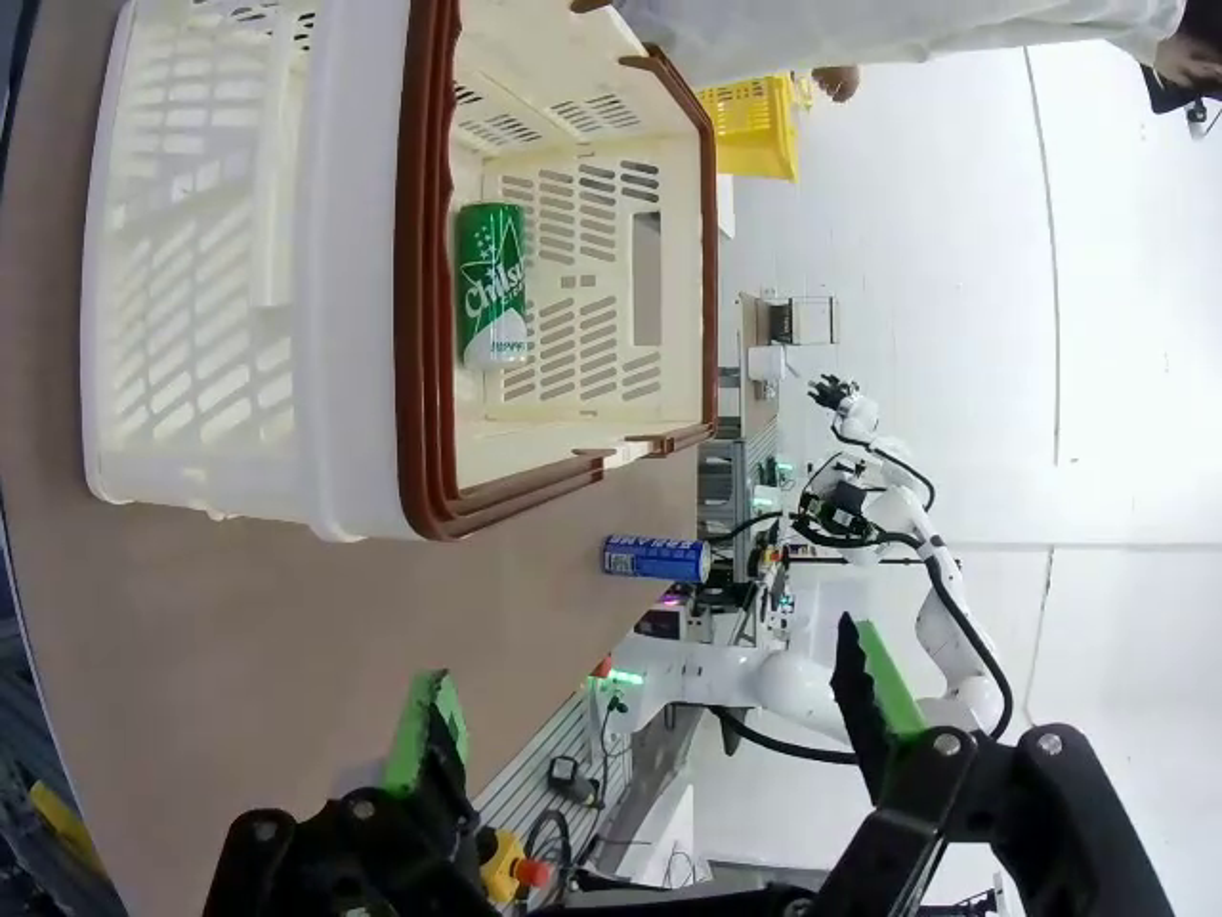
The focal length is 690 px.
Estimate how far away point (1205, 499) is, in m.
3.343
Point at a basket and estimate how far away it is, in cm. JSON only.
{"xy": [218, 247], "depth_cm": 20.7}
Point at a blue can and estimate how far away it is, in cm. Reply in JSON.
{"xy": [631, 554], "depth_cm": 86.1}
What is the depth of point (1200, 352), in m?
3.195
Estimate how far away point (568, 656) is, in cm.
78.2
